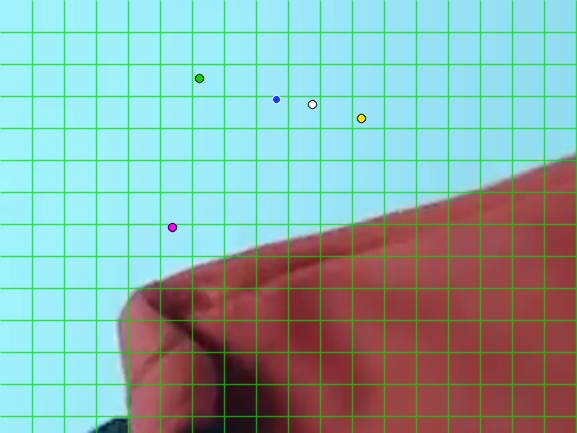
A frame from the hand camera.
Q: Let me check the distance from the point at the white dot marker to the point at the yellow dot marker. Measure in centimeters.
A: 2.9
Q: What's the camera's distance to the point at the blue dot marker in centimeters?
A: 54.5
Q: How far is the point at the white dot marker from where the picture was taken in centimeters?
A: 54.5
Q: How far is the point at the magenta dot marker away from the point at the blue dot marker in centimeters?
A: 10.0
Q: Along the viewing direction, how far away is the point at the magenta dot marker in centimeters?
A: 56.2
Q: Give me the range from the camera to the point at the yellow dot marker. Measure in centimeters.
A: 54.5
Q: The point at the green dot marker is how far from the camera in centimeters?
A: 54.5
